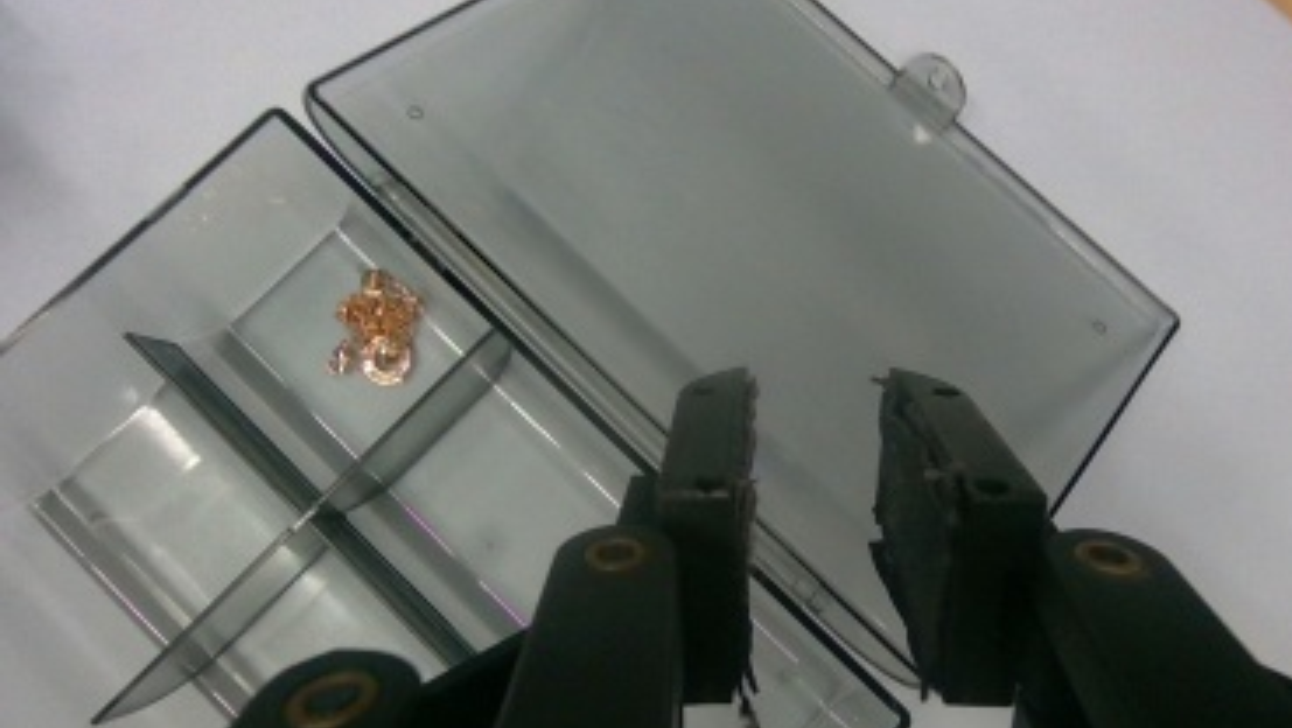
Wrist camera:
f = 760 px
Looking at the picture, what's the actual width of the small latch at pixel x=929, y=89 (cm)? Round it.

Roughly 2 cm

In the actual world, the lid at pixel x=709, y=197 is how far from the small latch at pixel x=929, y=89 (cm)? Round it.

Roughly 7 cm

